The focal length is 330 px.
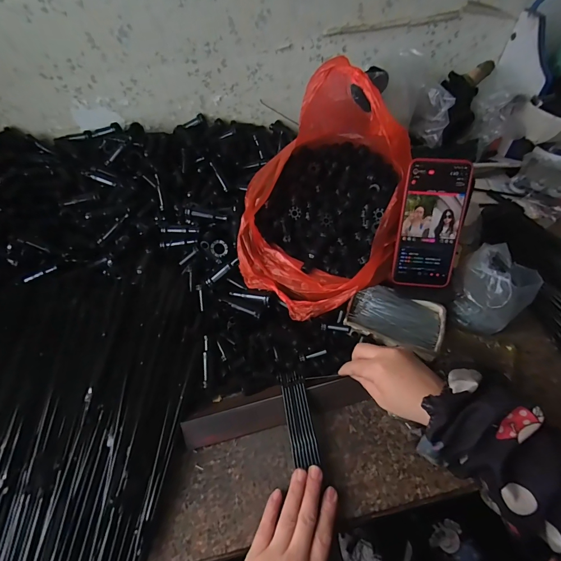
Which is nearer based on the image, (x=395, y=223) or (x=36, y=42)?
(x=395, y=223)

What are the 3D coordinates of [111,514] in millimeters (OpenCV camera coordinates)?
(-168, 233, 325)

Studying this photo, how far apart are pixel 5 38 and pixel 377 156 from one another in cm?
59.6

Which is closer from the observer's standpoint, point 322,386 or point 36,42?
point 322,386

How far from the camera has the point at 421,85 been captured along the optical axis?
1.874 feet

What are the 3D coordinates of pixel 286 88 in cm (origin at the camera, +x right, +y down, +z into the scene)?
(1.2, -36.9, 62.8)

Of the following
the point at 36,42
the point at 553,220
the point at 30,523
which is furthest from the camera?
the point at 553,220

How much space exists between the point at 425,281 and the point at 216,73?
1.673 feet

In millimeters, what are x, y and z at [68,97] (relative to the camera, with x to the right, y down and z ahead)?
(-371, -320, 572)

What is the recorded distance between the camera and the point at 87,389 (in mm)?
395

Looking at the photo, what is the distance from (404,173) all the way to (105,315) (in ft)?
1.44

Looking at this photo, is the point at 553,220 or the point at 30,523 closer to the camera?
the point at 30,523

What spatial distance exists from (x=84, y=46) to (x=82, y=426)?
1.863 feet

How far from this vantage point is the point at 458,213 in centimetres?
41.6

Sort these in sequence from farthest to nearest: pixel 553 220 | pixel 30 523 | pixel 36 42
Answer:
1. pixel 553 220
2. pixel 36 42
3. pixel 30 523

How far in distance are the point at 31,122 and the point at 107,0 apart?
25.1 cm

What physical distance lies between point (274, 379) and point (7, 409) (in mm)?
313

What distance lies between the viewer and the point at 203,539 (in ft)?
1.10

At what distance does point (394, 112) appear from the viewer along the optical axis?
60.0 cm

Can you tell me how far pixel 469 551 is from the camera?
1.466ft

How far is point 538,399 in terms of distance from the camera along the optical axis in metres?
0.40

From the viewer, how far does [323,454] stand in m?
0.38

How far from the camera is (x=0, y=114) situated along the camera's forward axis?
0.57 m
